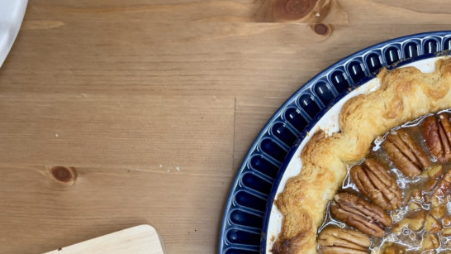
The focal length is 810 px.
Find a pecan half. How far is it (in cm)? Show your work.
Position in the image: (360, 213)
Edges: (334, 201), (387, 227)
Apparent size = √((387 - 334)² + (227 - 201)²) = 59 px
Real size ≈ 3.3 cm
Distance = focal length × real size / apparent size = 810 × 3.3 / 59 = 45.3 cm
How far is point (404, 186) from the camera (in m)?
0.452
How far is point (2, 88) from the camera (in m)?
0.495
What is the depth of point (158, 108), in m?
0.494
